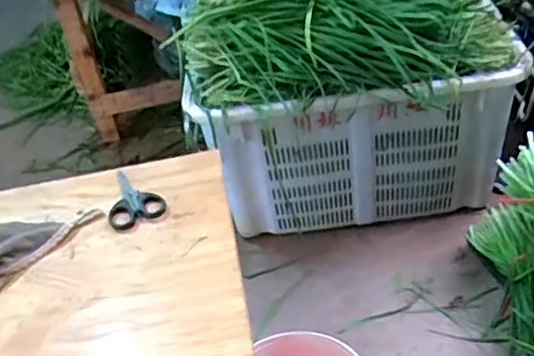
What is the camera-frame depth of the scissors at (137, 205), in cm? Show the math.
Edges: (120, 170), (120, 232)
Physical size parallel to the image plane: about 7.1 cm
Apparent size = 232 - 170 = 62 px
Focal length: about 590 px
Depth = focal length * physical size / apparent size = 590 * 7.1 / 62 = 67.6 cm
